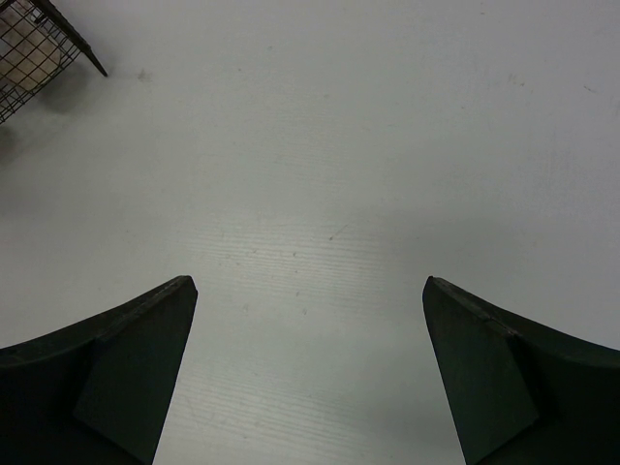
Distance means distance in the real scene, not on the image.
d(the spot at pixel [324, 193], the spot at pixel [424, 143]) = 10.2 centimeters
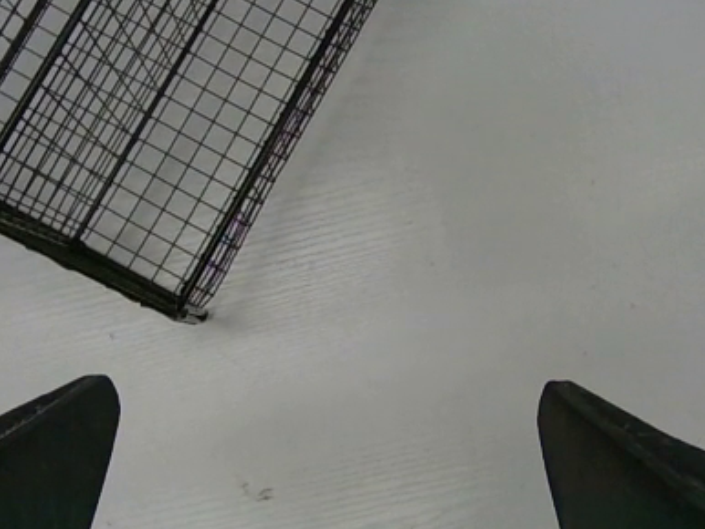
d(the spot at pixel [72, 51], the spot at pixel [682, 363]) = 38.4 centimeters
